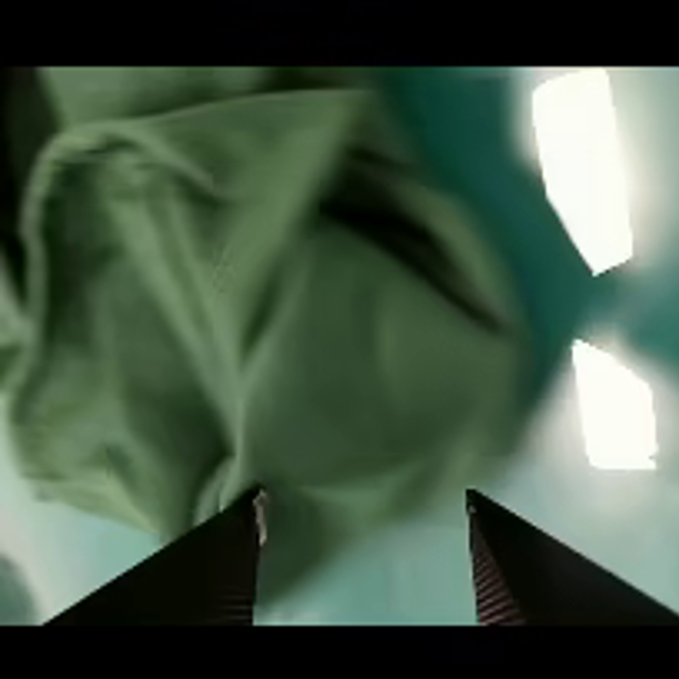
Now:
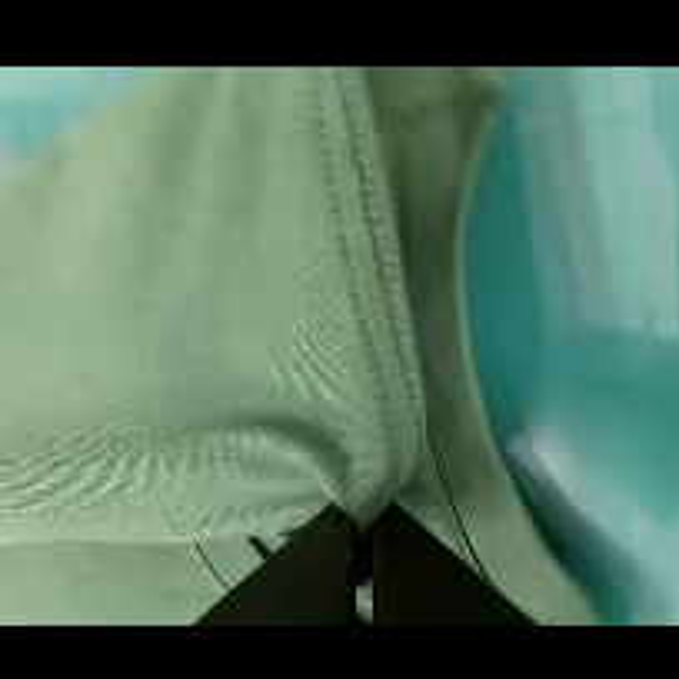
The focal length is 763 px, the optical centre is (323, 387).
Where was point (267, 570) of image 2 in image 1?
on the gripper
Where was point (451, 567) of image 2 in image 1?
on the gripper
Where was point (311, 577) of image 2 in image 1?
on the gripper
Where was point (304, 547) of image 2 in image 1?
on the gripper
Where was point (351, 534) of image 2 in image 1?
on the gripper
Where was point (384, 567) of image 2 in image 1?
on the gripper
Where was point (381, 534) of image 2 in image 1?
on the gripper
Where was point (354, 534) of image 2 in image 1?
on the gripper
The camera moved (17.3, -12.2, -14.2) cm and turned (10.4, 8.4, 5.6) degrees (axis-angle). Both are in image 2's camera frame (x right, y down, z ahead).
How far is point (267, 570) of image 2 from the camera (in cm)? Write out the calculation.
Match in image 1: it moves with the camera, so can't triangulate
Depth by eye ≈ 14.6 cm
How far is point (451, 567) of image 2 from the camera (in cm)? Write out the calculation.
Match in image 1: it moves with the camera, so can't triangulate
Depth by eye ≈ 14.7 cm
